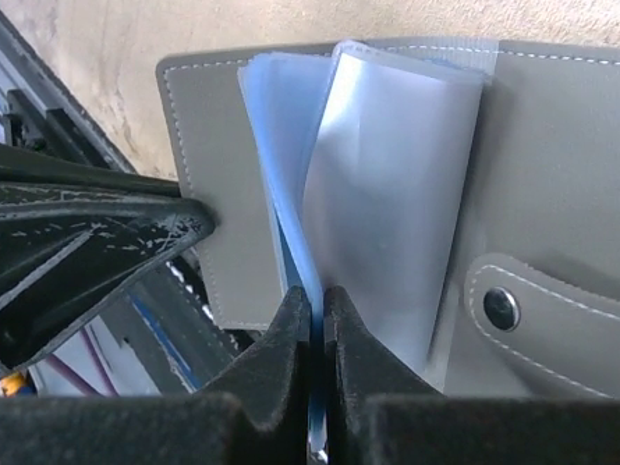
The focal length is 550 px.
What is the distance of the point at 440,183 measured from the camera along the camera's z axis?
0.432 feet

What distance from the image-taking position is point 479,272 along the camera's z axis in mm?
122

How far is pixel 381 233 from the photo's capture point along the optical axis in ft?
0.456

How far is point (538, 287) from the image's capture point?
109 millimetres

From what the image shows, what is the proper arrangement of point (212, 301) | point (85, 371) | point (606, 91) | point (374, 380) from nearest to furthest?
1. point (374, 380)
2. point (606, 91)
3. point (212, 301)
4. point (85, 371)

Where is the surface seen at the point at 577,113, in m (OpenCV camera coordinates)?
(0.056, -0.025, 0.113)

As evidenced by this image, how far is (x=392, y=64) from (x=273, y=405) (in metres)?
0.083

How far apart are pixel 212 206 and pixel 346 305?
0.230 feet

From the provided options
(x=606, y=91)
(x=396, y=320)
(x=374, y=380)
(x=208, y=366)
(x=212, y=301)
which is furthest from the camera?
(x=208, y=366)

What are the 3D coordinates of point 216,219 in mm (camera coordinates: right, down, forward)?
(-30, -4, 179)

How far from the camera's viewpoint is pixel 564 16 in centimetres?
12.3

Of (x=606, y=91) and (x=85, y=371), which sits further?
(x=85, y=371)

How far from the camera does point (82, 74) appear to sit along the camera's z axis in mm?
361

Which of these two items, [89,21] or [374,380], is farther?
[89,21]

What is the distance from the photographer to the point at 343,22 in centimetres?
17.5

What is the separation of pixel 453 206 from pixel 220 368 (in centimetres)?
20.4

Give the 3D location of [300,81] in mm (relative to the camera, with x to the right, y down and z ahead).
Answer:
(-2, -36, 131)

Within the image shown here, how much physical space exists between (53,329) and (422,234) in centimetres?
12.1

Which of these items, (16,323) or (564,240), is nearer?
(564,240)

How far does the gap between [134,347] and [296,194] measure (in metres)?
0.307

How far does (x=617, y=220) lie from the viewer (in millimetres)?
107

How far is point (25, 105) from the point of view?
45.6 cm

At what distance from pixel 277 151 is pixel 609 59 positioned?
73mm
